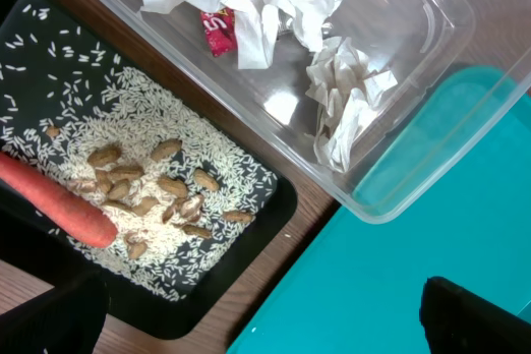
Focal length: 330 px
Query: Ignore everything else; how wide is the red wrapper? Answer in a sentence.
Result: I'd say 2.0 cm.
